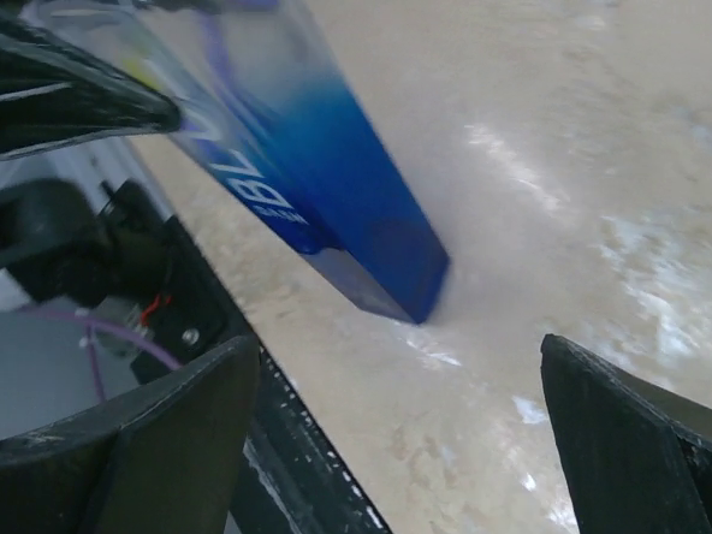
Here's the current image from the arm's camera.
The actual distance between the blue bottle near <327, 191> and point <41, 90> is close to 4.5 inches.
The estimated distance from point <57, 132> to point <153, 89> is 1.9 inches.
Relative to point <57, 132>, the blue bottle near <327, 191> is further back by 1.5 inches.
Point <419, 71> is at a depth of 16.7 inches.
